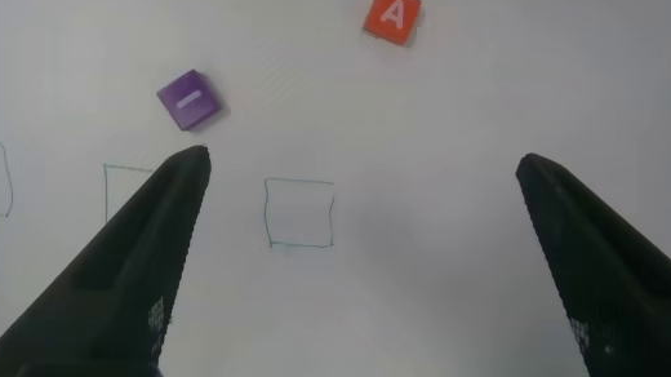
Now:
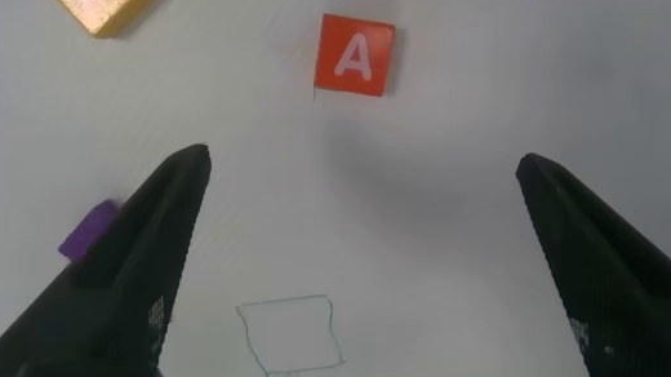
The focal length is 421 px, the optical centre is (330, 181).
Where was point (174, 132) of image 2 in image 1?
[262, 37]
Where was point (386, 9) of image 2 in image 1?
out of view
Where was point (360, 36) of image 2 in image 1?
[400, 1]
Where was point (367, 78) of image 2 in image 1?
[399, 27]
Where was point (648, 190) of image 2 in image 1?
[558, 155]
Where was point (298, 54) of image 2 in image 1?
[356, 9]
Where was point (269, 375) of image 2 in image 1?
[272, 244]
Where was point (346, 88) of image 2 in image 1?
[384, 33]
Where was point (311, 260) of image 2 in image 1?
[329, 153]
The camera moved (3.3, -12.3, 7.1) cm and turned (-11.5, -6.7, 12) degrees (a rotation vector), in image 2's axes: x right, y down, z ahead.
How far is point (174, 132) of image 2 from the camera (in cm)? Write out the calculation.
Same point in image 1: (262, 37)
Lens distortion: small
With the camera's turn undone = (262, 37) rotated by (11.5, 6.7, -12) degrees = (268, -48)
Shift in y = -48 - 132 = -180 px
Pixels from centre = -48 - 181 = -229 px
Depth = (focal length * move down - pixels from centre * move ahead) / shift = (421 * (-12.3) - (-229) * 7.1) / (-180) = (-5178.3 - (-1625.9)) / (-180) = -3552.4 / (-180) = 19.7 cm
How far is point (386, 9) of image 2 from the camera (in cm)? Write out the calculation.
Same point in image 1: out of view, so can't triangulate
Estimated depth: about 18.2 cm
